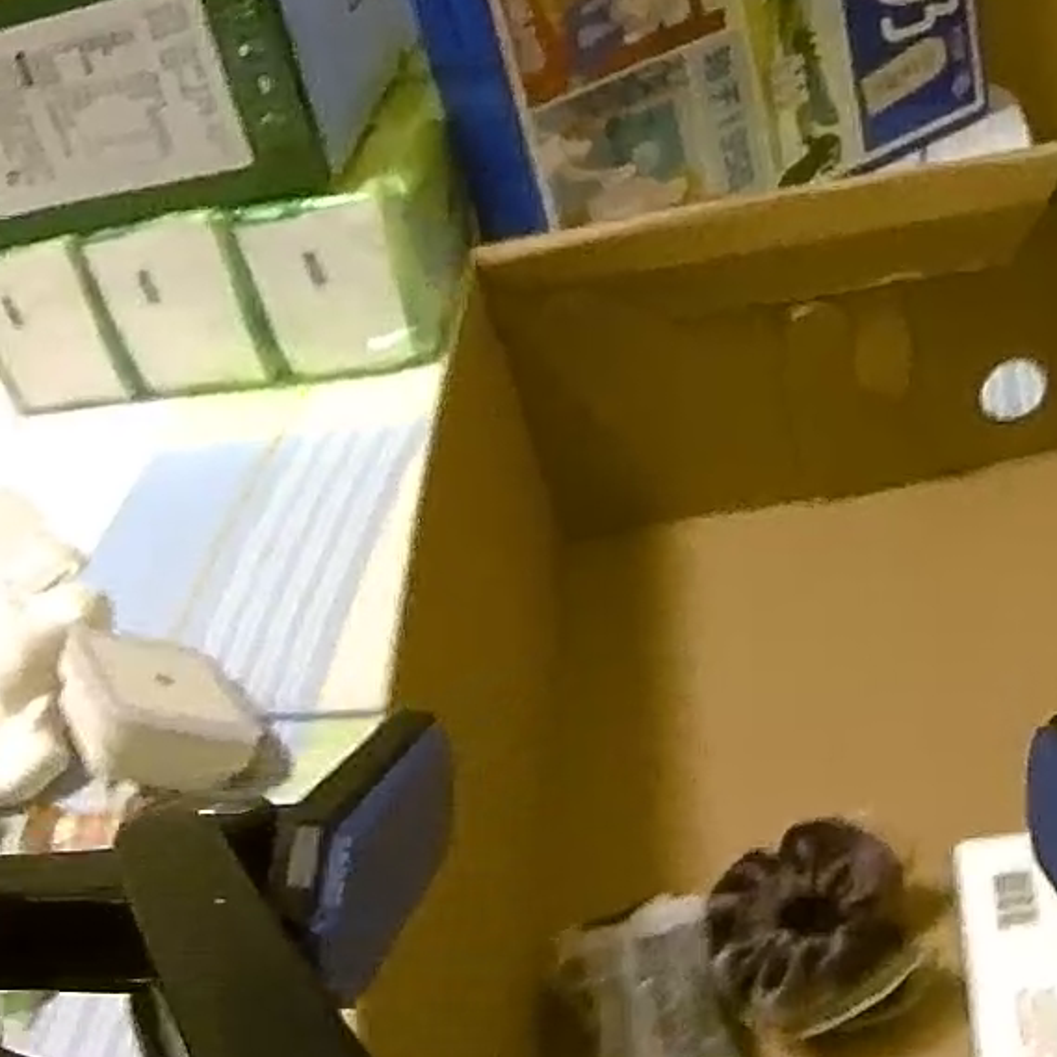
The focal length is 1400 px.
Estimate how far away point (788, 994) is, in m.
0.33
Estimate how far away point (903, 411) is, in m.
0.51
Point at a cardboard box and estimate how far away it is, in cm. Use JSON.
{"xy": [738, 560], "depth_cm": 51.0}
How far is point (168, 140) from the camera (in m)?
0.59
